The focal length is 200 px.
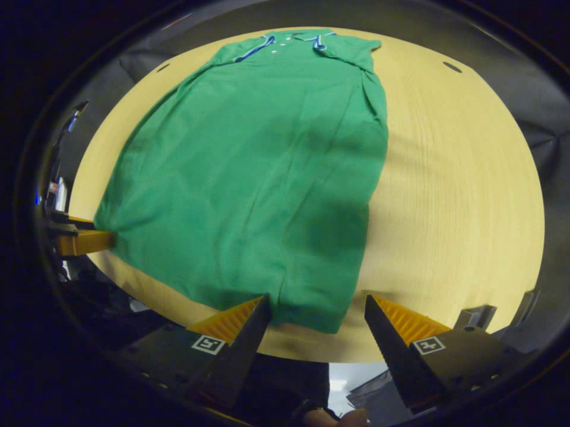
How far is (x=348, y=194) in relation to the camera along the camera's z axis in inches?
5.62

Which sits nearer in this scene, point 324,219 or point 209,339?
point 209,339

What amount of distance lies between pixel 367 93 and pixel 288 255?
0.213 metres

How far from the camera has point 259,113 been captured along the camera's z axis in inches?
6.83

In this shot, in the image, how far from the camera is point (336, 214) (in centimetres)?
14.1

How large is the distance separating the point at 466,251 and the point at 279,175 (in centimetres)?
19.6

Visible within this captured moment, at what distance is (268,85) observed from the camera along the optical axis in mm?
185

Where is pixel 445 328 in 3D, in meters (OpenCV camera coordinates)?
(0.085, 0.074, 0.057)

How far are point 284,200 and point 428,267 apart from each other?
0.139 meters

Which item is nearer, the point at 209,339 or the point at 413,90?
the point at 209,339

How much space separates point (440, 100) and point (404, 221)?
0.228 metres

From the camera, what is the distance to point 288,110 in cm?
16.9

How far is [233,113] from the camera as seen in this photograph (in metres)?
0.179

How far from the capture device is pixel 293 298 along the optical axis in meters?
0.131

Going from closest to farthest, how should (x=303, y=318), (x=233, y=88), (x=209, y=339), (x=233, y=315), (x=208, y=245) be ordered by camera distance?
1. (x=209, y=339)
2. (x=233, y=315)
3. (x=303, y=318)
4. (x=208, y=245)
5. (x=233, y=88)

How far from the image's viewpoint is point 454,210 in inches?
4.94

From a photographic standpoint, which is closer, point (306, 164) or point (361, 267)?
point (361, 267)

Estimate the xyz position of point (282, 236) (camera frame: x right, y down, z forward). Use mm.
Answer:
(-2, 20, 143)

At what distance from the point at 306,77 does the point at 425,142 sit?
168mm

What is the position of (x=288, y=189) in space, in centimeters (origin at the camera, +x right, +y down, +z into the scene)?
(0.2, -2.2, 15.1)

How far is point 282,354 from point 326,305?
76mm

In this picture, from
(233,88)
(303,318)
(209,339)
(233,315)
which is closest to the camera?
(209,339)

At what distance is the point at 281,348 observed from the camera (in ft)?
0.428
